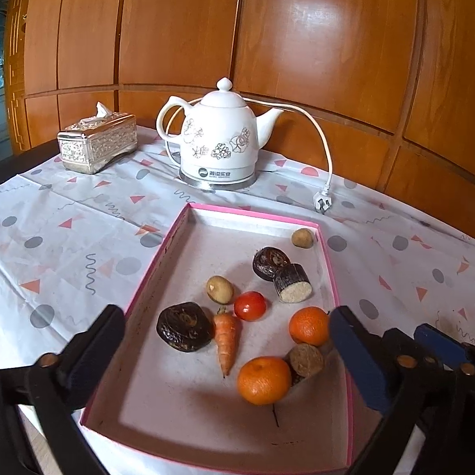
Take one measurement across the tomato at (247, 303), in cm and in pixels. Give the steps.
Real size ≈ 3.0 cm
Edge pixels: (239, 295), (261, 317)
Apparent size = √((261 - 239)² + (317 - 295)²) = 31 px
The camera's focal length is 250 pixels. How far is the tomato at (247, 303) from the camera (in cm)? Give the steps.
Depth = focal length × real size / apparent size = 250 × 3.0 / 31 = 24.2 cm
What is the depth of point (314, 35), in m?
0.369
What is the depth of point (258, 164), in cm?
53.0
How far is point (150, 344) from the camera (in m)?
0.199
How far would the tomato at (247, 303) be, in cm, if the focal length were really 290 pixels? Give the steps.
Depth = focal length × real size / apparent size = 290 × 3.0 / 31 = 28.1 cm
